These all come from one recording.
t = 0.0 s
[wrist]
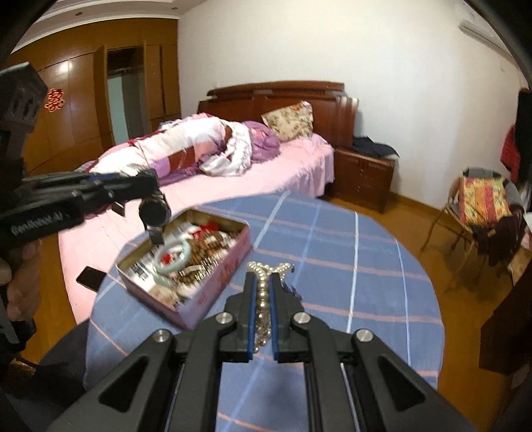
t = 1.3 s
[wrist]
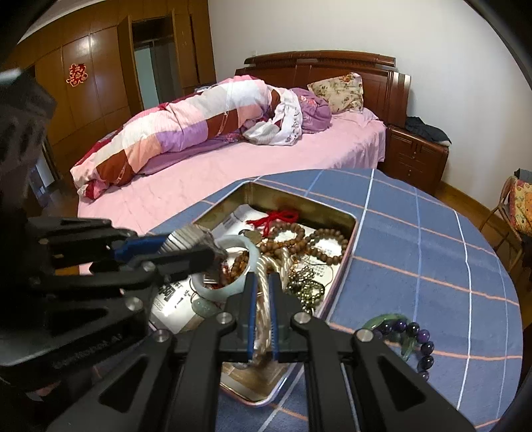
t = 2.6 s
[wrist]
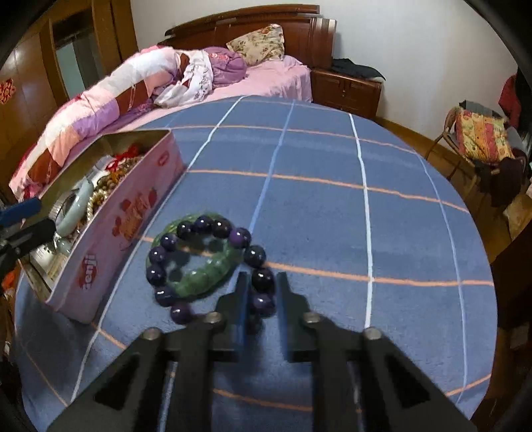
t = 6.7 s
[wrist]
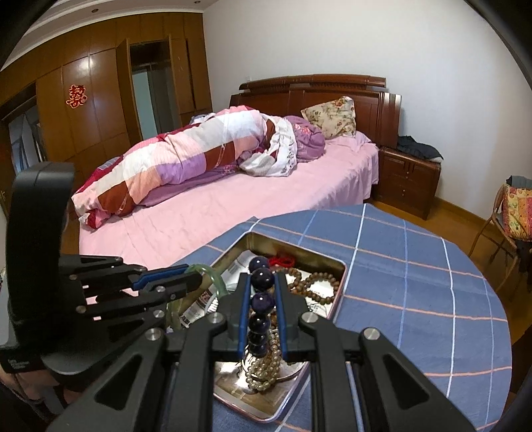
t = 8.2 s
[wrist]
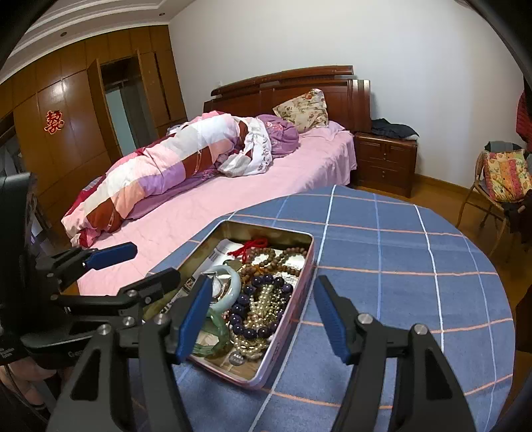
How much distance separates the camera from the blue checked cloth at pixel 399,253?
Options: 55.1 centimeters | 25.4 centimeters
25.4 centimeters
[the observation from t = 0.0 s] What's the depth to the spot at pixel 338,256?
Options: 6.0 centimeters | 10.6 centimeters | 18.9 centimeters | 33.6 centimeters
33.6 centimeters
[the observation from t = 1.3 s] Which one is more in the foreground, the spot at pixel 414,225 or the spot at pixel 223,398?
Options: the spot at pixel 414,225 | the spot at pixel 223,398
the spot at pixel 223,398
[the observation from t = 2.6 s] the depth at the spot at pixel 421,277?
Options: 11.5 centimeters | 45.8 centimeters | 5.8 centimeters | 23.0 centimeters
11.5 centimeters
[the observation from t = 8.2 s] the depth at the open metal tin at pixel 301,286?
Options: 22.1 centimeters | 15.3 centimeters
22.1 centimeters
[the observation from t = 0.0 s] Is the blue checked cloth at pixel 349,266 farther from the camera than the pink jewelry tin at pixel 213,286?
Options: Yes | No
Yes
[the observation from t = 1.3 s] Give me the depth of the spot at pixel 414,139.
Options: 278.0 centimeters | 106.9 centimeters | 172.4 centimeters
106.9 centimeters
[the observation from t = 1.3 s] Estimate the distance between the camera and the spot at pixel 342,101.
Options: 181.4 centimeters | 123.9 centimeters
123.9 centimeters
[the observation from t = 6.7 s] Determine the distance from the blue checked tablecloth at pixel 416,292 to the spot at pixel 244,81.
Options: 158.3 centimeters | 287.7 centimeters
287.7 centimeters
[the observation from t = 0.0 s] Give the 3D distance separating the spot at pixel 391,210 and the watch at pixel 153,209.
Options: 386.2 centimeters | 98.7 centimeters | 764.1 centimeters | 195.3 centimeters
195.3 centimeters
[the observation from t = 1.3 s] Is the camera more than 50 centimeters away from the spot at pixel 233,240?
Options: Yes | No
No
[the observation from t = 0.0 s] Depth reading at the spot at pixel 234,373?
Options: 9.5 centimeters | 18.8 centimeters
18.8 centimeters
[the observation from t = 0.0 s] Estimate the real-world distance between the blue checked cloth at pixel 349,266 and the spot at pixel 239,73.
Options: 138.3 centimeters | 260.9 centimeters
260.9 centimeters
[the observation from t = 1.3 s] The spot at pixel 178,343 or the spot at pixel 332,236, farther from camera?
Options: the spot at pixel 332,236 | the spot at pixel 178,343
the spot at pixel 332,236
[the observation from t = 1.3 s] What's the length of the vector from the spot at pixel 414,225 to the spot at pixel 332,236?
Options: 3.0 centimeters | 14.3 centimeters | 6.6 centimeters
14.3 centimeters
